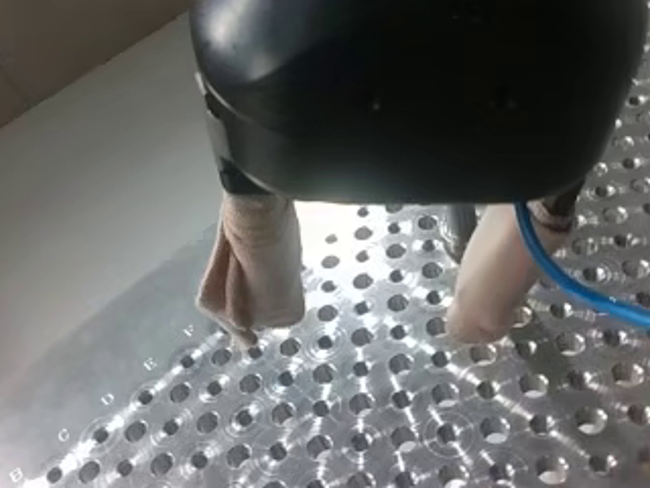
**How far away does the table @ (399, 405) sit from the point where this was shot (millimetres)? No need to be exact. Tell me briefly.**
Roughly 205 mm from the viewpoint.

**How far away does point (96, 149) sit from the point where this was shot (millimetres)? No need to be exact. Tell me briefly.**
Roughly 1861 mm from the viewpoint.

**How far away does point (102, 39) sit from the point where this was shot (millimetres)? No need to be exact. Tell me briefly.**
Roughly 2290 mm from the viewpoint.

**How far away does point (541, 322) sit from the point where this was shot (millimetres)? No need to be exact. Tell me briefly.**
Roughly 212 mm from the viewpoint.

